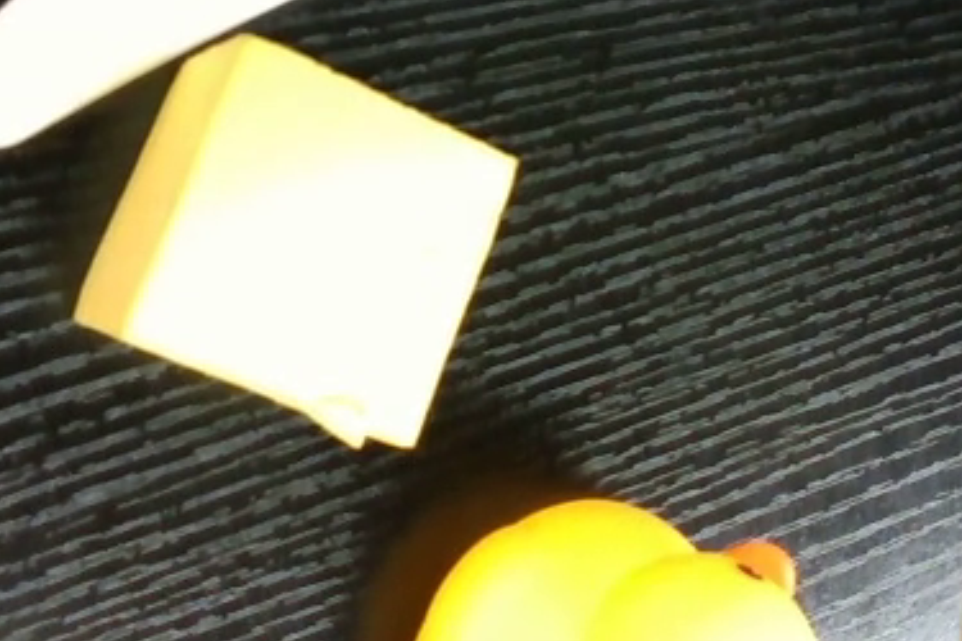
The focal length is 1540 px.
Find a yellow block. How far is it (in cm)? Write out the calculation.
Pixel: (301, 237)
Endpoints: (240, 383), (371, 90)
Apparent size = sqrt((371 - 240)^2 + (383 - 90)^2) = 321 px
True size ≈ 3.5 cm
Depth = focal length * true size / apparent size = 1540 * 3.5 / 321 = 16.8 cm
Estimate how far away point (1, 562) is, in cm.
18.8
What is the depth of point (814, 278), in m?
0.237
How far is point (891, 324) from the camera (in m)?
0.243
